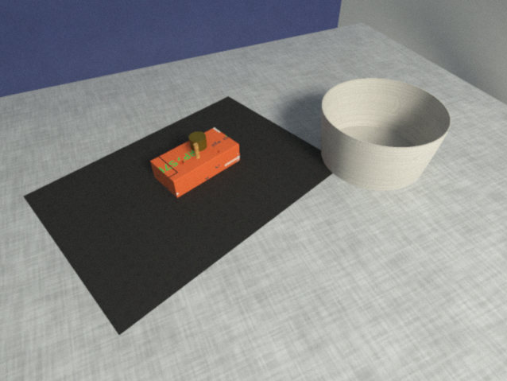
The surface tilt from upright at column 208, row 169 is 0°.
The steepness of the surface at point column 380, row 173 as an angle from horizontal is 83°.
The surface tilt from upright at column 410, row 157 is 6°.
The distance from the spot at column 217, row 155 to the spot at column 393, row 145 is 0.301 m.
